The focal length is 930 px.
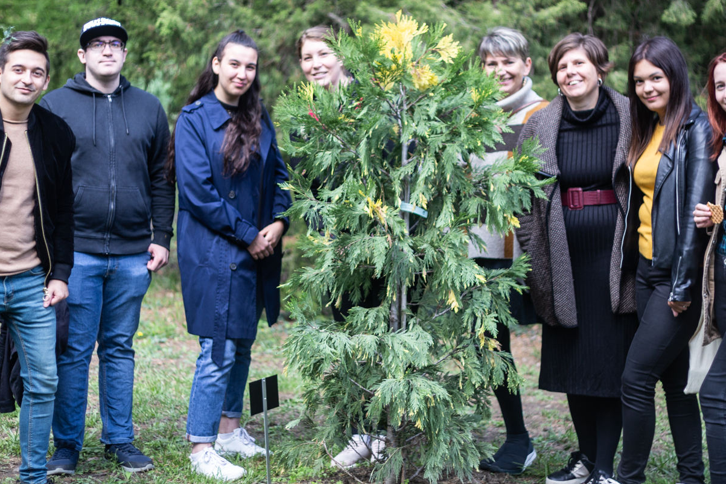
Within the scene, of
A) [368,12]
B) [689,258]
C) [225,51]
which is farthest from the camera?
[368,12]

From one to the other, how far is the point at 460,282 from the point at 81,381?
1985mm

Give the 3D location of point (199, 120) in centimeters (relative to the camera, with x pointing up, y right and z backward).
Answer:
(60, -81, -458)

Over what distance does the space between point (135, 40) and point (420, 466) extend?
6.09 metres

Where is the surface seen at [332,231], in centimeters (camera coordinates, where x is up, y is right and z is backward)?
(5, -13, -410)

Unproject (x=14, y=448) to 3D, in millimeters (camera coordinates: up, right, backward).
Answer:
(-1076, -1822, -4988)

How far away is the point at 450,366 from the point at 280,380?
9.83ft

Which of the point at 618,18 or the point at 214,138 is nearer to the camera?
the point at 214,138

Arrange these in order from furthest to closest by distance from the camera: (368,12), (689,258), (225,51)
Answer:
(368,12)
(225,51)
(689,258)

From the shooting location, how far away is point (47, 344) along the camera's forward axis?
4.10m

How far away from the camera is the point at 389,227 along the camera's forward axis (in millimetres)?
4039

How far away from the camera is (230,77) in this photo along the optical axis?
4563 mm

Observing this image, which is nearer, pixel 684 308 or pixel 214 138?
pixel 684 308

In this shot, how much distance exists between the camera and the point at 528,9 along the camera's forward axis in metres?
7.75

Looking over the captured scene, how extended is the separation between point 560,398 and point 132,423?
3.30m

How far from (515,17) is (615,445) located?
4304mm

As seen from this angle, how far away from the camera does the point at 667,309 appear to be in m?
3.85

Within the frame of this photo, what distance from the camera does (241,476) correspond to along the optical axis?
4.56 metres

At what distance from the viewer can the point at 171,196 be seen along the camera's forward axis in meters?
4.84

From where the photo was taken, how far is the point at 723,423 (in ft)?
12.1

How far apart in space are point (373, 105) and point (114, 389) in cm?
203

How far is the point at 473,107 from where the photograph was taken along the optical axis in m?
4.00

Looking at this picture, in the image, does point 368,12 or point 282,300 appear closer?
point 282,300
